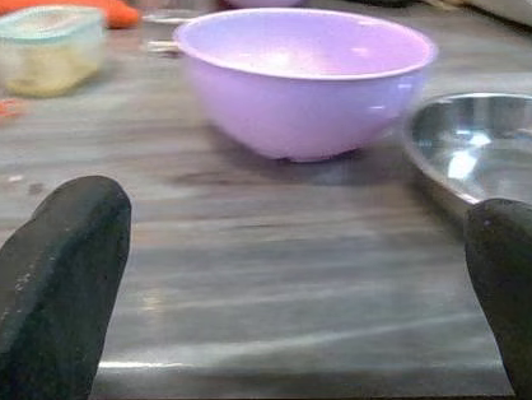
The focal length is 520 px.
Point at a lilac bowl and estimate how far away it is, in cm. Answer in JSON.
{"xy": [303, 84], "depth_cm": 22.6}
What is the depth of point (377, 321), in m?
0.19
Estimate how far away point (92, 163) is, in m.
0.29
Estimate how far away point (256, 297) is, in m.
0.20
